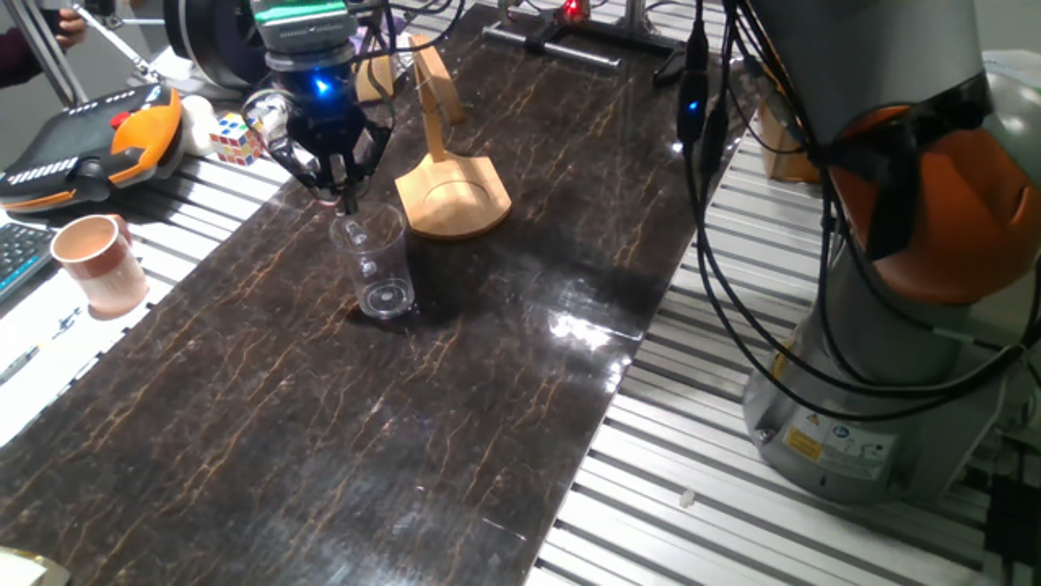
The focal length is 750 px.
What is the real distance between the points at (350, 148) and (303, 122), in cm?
5.5
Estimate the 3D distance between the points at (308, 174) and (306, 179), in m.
0.006
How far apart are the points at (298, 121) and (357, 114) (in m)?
0.060
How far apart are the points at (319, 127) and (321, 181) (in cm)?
6.2
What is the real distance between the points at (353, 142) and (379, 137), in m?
0.028
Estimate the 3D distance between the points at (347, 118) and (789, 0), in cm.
47.4
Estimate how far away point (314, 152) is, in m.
0.798
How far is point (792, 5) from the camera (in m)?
0.477
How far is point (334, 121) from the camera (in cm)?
78.8
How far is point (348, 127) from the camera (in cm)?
79.6
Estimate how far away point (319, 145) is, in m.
0.788
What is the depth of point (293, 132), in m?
0.780
